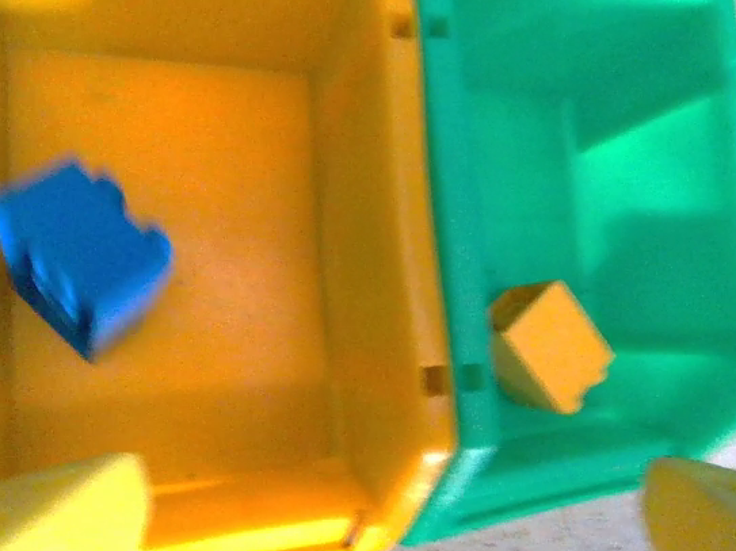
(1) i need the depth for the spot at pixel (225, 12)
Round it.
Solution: Estimated at 16 centimetres.
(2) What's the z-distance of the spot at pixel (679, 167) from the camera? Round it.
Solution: Maybe 19 centimetres.
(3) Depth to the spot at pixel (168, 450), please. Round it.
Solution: The depth is 17 centimetres.
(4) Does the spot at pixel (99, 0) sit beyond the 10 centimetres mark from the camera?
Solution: Yep.
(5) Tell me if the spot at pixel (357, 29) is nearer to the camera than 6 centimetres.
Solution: Nope.
